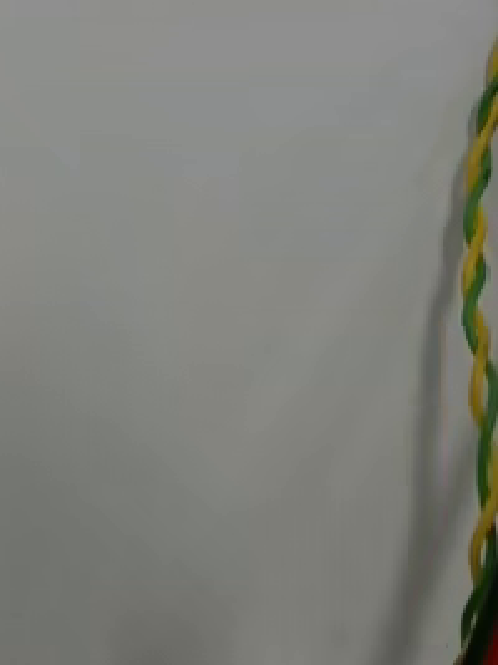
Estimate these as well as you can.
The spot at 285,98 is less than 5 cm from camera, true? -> No
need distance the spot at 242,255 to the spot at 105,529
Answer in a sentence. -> distance from the spot at 242,255 to the spot at 105,529 is roughly 3 cm
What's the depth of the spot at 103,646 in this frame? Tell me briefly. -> The spot at 103,646 is at a depth of 11 cm.
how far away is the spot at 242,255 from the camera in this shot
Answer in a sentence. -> The spot at 242,255 has a depth from the camera of 11 cm.
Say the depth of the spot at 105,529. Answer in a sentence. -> The distance from the camera to the spot at 105,529 comes out to 11 cm.
